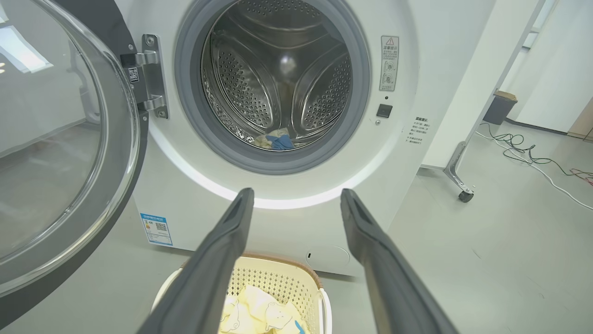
The depth of point column 61, row 250 is 0.23 meters.
Point column 445, row 140 lies at roughly 1.10 meters from the camera.
The distance from the camera to point column 109, row 189 is 0.29 meters.
The 3D distance between point column 487, row 194 and point column 445, row 140 comes to 0.37 meters.
Along the optical axis, point column 482, row 158 is offset behind point column 374, row 28 by 1.20 meters.
The distance of point column 374, row 28 from point column 61, row 250 is about 0.48 meters.
